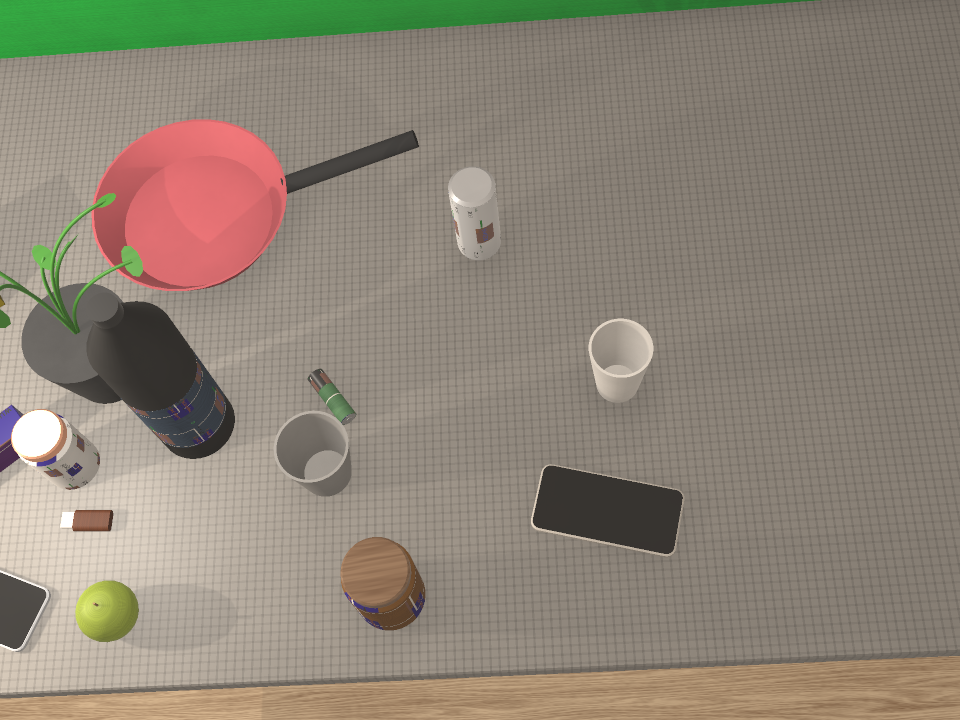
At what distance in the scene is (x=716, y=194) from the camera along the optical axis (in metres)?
1.469

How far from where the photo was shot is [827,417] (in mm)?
1349

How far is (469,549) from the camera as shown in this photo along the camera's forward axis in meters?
1.318

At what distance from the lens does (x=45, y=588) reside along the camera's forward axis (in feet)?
4.349

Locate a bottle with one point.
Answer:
[158,375]

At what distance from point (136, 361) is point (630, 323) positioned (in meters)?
0.514

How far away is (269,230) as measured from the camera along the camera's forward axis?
4.878 ft

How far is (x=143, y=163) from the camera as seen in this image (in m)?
1.518

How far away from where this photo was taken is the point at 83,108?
62.35 inches

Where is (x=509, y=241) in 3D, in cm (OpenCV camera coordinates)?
(3.6, -14.4, 146.3)

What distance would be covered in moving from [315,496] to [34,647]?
0.341 metres

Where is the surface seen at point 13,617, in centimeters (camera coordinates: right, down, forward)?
(-50.8, 28.0, 131.4)

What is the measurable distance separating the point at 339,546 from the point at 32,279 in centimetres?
52.5

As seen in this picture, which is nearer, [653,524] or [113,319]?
[113,319]

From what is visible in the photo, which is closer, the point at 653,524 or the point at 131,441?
the point at 653,524

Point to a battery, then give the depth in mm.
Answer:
(331,396), 1377 mm

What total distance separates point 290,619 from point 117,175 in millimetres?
599

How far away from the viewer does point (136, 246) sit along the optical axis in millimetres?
1491

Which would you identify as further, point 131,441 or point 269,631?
point 131,441
